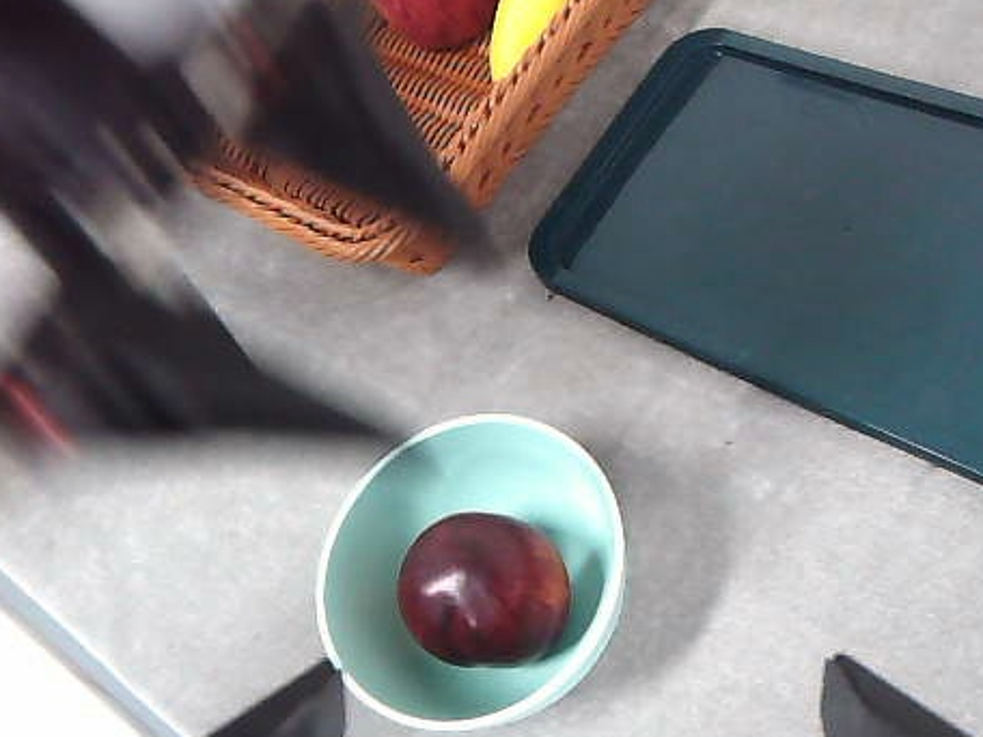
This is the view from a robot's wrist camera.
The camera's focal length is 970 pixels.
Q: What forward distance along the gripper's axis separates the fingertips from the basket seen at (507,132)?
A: 38.8cm.
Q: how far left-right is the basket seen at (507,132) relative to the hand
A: Left 3.5cm.
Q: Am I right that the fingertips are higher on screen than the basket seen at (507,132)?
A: No.
